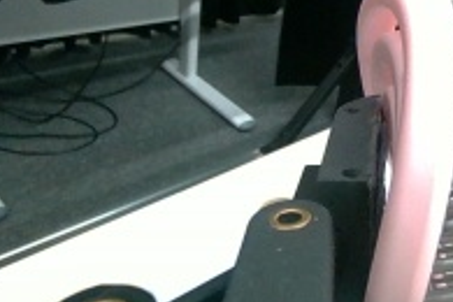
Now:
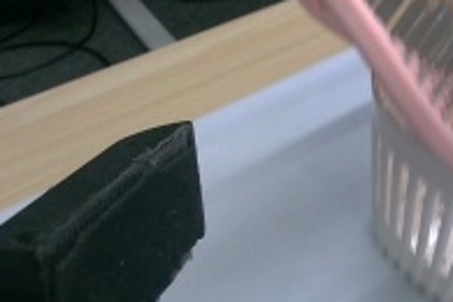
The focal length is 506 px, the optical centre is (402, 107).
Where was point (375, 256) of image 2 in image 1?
out of view
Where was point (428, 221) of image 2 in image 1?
out of view
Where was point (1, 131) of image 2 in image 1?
out of view
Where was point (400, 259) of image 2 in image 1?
out of view
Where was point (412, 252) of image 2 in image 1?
out of view
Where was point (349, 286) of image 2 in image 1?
out of view
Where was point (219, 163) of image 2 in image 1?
out of view
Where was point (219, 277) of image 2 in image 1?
out of view
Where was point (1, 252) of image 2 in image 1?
on the gripper
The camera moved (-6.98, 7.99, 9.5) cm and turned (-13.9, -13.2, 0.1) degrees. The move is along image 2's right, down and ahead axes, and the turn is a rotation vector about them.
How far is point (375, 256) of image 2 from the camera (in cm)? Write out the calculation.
In image 1: out of view, so can't triangulate
Depth by eye ≈ 23.8 cm
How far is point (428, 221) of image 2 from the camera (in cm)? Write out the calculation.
In image 1: out of view, so can't triangulate
Depth by eye ≈ 18.3 cm
